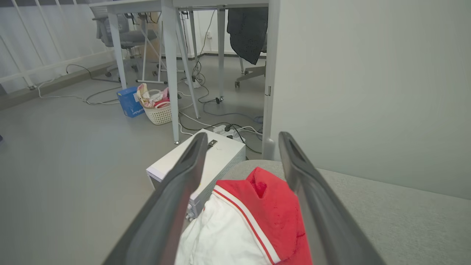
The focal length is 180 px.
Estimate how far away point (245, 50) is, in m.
1.562
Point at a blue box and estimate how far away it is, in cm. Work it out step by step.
Location: (133, 109)
Endpoints: (126, 88), (135, 116)
Apparent span = sqrt((135 - 126)^2 + (116 - 88)^2) = 29 px
Physical span: about 20.9 cm
Distance from the camera = focal length * physical span / apparent span = 180 * 20.9 / 29 = 129.7 cm
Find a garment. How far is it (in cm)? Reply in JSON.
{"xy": [245, 231], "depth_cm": 25.9}
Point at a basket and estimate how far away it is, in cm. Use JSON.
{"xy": [159, 115], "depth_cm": 122.6}
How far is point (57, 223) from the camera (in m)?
0.684
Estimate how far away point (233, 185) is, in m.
0.305
